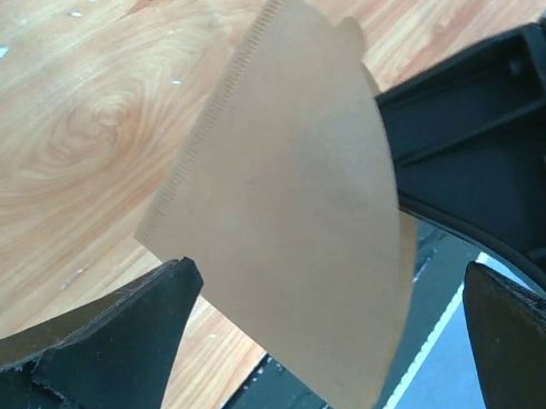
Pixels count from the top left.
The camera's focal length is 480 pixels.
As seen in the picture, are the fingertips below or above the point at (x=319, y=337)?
In the picture, the fingertips are above the point at (x=319, y=337).

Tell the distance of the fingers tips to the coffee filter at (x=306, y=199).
Estimated at 2 cm.

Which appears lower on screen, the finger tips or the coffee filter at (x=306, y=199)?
In the picture, the finger tips appear lower than the coffee filter at (x=306, y=199).

